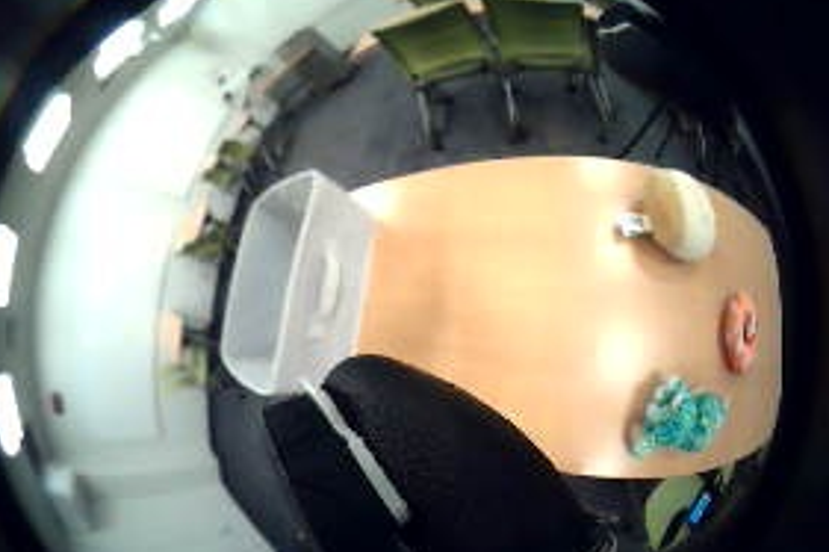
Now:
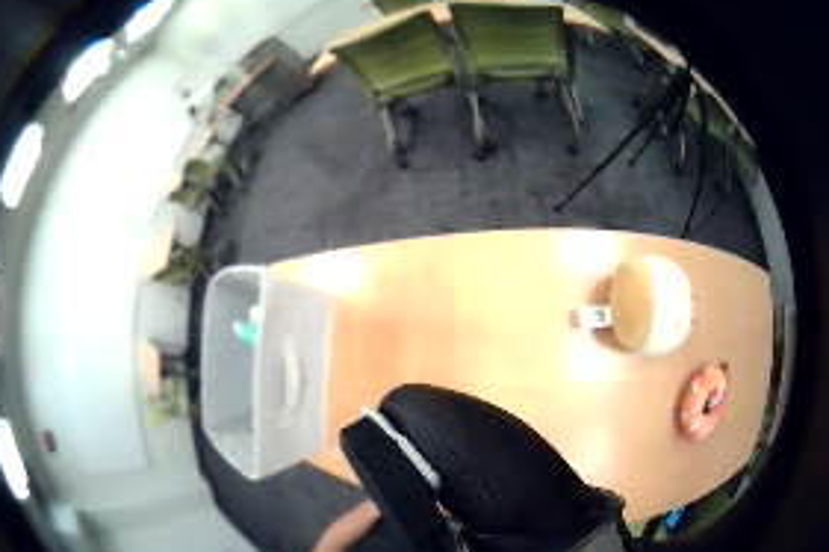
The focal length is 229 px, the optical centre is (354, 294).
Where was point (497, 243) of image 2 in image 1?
[535, 166]
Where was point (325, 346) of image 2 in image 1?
[365, 267]
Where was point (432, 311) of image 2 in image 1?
[478, 223]
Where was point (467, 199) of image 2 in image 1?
hidden
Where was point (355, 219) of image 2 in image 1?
hidden
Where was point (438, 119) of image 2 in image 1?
[472, 107]
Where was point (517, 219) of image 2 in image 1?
hidden
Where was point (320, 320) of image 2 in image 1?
[362, 237]
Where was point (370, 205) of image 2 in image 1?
hidden
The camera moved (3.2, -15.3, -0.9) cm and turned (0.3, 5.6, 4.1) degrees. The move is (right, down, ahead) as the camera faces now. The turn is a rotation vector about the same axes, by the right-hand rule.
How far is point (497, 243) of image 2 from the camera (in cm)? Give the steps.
In image 1: (535, 166)
Lens distortion: too large to triangulate
Estimated depth ≈ 32.2 cm
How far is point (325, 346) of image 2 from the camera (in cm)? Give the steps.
In image 1: (365, 267)
Lens distortion: small
Without the rotation = (365, 267) rotated by (-0.3, -5.6, -4.1) degrees = (341, 268)
Disparity in y = 268 - 346 = -78 px
Pixels from centre = 268 - 294 = -26 px
Depth = (focal length × move down - pixels from centre × move ahead) / disparity = (229 × (-15.3) - (-26) × (-0.9)) / (-78) = (-3503.7 - 23.4) / (-78) = -3527.1 / (-78) = 45.2 cm
